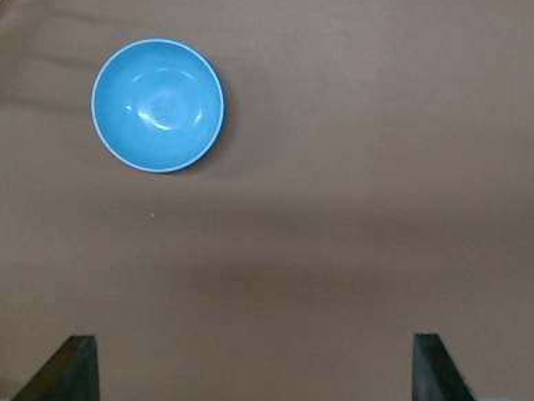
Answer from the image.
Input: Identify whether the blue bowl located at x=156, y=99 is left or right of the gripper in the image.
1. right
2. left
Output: 2. left
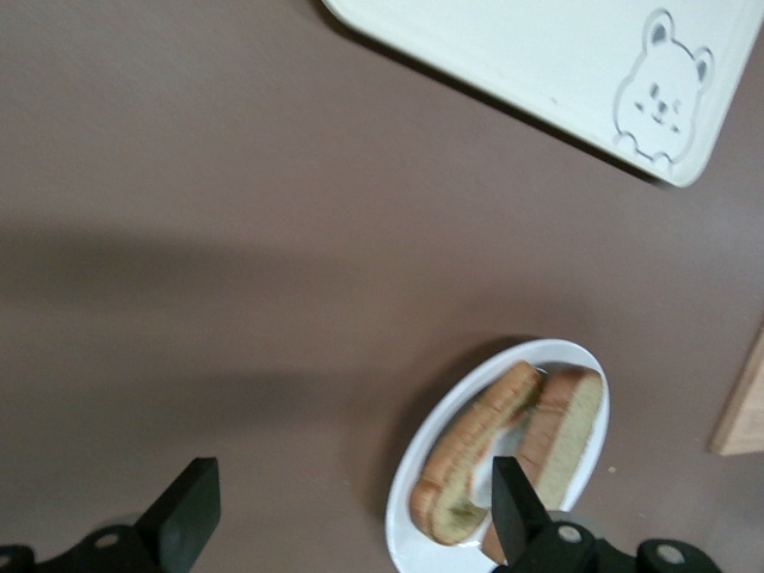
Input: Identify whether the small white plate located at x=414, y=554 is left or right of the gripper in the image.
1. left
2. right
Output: 2. right
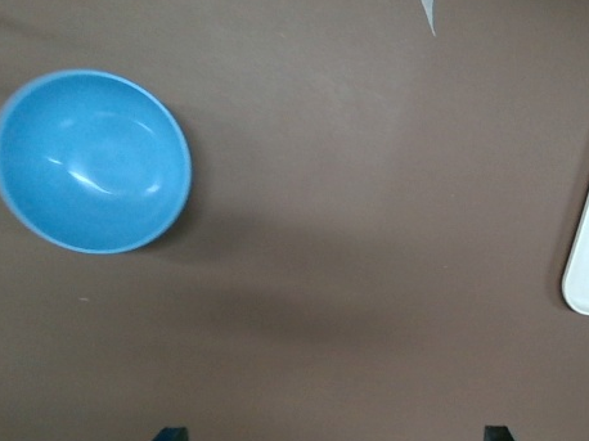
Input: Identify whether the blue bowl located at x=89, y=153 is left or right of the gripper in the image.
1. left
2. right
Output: 1. left
